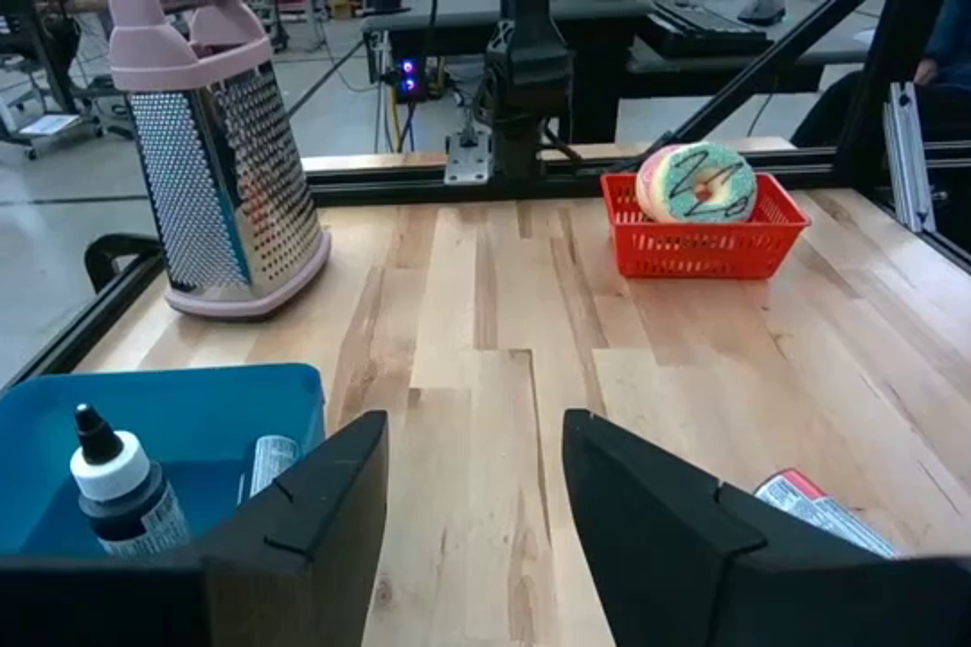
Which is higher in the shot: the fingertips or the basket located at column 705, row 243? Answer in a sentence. The basket located at column 705, row 243 is higher in the shot.
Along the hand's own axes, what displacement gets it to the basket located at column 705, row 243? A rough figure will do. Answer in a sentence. Shift 22 centimeters to the right, 4 centimeters down and 37 centimeters forward.
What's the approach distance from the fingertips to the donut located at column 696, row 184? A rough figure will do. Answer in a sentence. Measured along the approach axis, the fingertips are short of the donut located at column 696, row 184 by 39 centimeters.
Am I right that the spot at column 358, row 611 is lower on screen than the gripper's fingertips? Yep.
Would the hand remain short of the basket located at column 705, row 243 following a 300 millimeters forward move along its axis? yep
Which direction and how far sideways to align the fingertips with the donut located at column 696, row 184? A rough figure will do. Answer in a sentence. The lateral offset of the donut located at column 696, row 184 from the gripper fingertips is 21 centimeters to the right.
